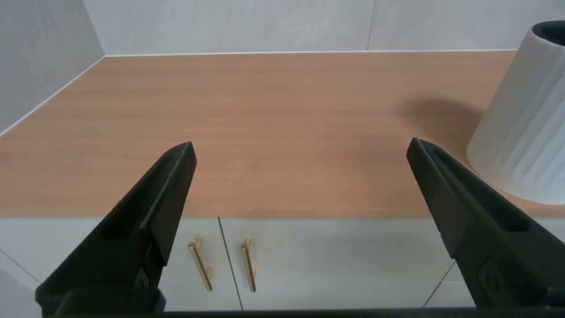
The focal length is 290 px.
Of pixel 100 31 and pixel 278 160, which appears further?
pixel 100 31

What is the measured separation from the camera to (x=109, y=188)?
42.1 centimetres

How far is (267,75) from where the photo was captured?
0.741 metres

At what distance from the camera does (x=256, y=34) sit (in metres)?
0.831

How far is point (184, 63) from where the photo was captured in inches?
32.32

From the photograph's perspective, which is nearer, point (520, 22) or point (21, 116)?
point (21, 116)

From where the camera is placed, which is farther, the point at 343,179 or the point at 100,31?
the point at 100,31

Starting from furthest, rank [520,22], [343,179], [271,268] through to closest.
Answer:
[520,22] > [271,268] > [343,179]

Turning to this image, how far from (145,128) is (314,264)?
40.8 centimetres

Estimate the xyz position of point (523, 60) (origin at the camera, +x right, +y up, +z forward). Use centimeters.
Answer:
(29.7, 12.5, 34.6)

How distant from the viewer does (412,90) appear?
66.9cm

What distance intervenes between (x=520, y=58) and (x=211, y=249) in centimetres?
51.1

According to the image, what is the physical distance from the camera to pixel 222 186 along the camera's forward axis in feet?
1.375

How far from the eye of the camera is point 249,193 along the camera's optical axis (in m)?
0.409

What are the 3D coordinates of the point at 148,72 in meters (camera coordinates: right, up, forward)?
(-0.359, 0.240, 0.765)

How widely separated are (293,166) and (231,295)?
34.5 centimetres

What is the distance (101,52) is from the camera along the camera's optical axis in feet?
2.804

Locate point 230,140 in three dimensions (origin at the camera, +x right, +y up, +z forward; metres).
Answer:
(-0.091, 0.039, 0.513)

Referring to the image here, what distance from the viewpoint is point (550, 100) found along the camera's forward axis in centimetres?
33.0

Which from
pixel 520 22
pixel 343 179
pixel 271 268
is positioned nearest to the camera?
pixel 343 179

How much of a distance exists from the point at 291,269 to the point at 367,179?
224 millimetres

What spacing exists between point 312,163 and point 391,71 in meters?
0.455

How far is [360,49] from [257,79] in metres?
0.356
